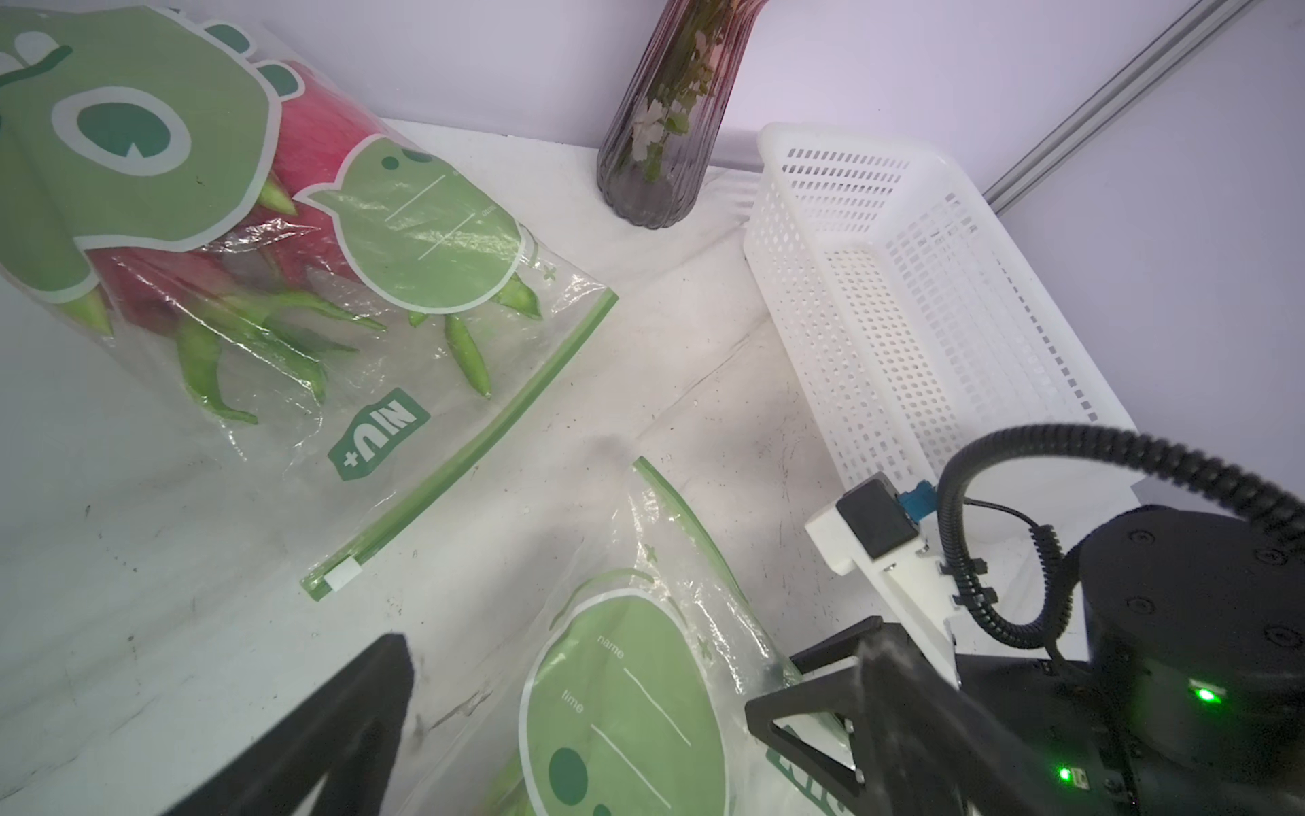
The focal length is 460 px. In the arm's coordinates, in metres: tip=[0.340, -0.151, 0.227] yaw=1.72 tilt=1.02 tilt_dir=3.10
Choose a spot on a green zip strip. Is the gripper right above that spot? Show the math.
Green zip strip: pixel (364, 545)
Spot straight below the gripper: (550, 675)
Gap right in the picture ≈ -0.095 m
Gap up in the picture ≈ 0.053 m
Picture right, in the arm's axes = (cos(yaw), sin(yaw)) = (cos(1.72), sin(1.72)) = (-0.149, 0.989)
Picture up, in the arm's axes = (-sin(yaw), cos(yaw)) = (-0.989, -0.149)
Move = gap right · picture right + gap up · picture up = -0.095 · (-0.149, 0.989) + 0.053 · (-0.989, -0.149) = (-0.038, -0.102) m
New position = tip + move = (0.340, -0.151) + (-0.038, -0.102) = (0.302, -0.253) m
Distance to move = √((-0.038)² + (-0.102)²) = 0.109 m
Lined up (within 0.02 m)? 0.109 ≥ 0.02, so no
